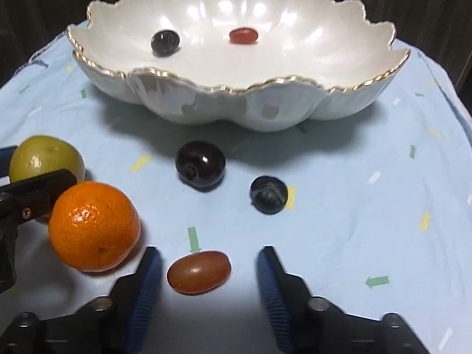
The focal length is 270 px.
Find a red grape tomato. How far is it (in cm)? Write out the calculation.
Location: (199, 271)
Endpoints: (168, 283), (230, 262)
Apparent span = √((230 − 168)² + (283 − 262)²) = 65 px
True span ≈ 2.9 cm
Distance from the camera = focal length × true span / apparent span = 270 × 2.9 / 65 = 12.0 cm
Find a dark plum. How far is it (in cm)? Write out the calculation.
Location: (200, 165)
Endpoints: (176, 153), (223, 176)
Apparent span = √((223 − 176)² + (176 − 153)²) = 52 px
True span ≈ 2.9 cm
Distance from the camera = focal length × true span / apparent span = 270 × 2.9 / 52 = 15.1 cm
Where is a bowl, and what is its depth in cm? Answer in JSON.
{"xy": [249, 108], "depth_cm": 12.1}
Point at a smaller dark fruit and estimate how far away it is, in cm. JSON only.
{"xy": [268, 193], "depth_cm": 13.7}
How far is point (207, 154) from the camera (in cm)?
14.3
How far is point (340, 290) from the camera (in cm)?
11.2
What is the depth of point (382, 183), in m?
0.15
